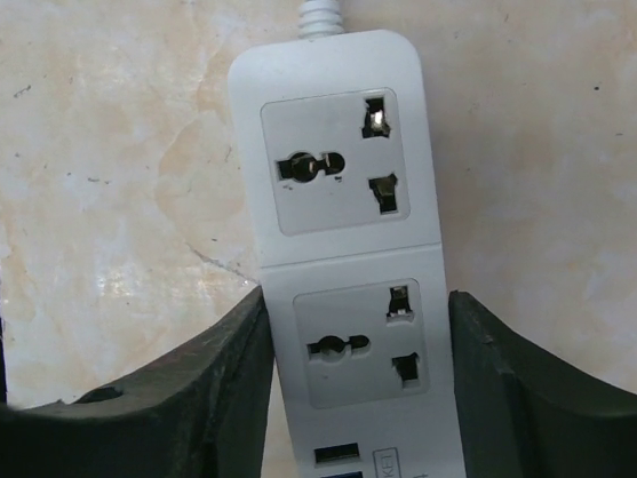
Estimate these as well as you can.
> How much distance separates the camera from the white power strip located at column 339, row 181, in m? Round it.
It's 0.12 metres away.
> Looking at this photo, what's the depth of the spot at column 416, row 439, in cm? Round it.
Roughly 14 centimetres from the viewpoint.
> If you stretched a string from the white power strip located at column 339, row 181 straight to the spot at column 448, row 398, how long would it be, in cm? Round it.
Somewhere around 7 centimetres.
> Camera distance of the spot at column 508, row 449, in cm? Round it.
Maybe 8 centimetres.
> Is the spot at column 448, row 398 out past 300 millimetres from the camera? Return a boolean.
false
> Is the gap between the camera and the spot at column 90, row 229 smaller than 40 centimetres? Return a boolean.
true
